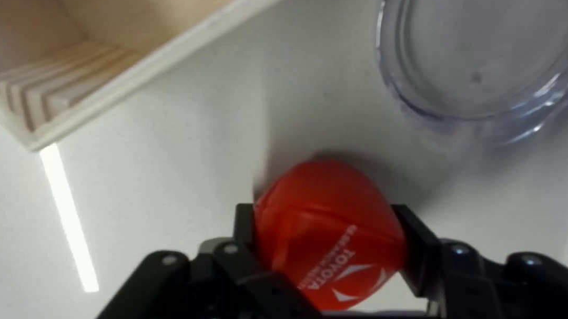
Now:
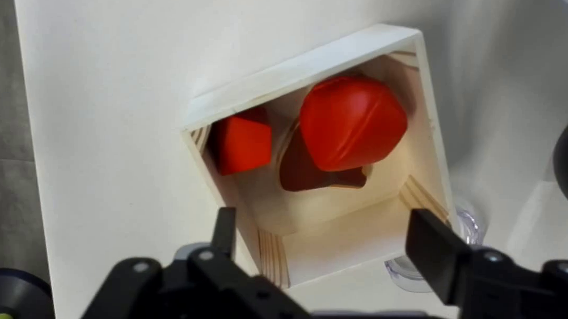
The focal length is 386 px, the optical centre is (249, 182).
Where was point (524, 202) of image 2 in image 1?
out of view
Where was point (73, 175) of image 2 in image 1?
out of view
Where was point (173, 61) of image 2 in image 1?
out of view
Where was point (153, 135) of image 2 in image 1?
out of view
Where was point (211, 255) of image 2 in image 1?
on the gripper
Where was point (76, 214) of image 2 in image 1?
out of view
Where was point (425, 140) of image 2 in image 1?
out of view
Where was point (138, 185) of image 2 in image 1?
out of view
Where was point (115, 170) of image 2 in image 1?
out of view
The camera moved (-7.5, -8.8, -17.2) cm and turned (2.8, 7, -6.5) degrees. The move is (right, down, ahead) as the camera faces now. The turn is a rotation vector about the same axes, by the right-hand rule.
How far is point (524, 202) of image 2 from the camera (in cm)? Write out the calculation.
In image 1: out of view, so can't triangulate
Depth by eye ≈ 30.7 cm
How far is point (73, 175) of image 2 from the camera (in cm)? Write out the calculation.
In image 1: out of view, so can't triangulate
Depth by eye ≈ 28.3 cm
